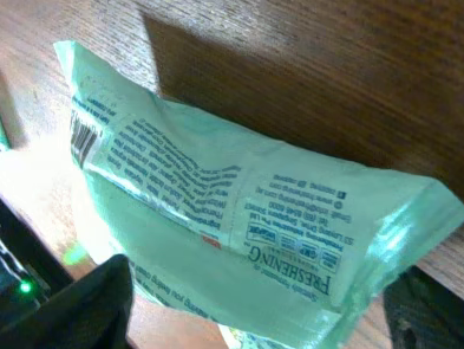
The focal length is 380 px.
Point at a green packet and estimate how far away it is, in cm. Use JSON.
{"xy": [266, 231], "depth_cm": 9.3}
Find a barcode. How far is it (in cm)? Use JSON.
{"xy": [85, 133], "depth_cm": 12.3}
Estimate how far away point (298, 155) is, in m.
0.10
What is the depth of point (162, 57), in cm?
13.3
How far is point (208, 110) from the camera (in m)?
0.13
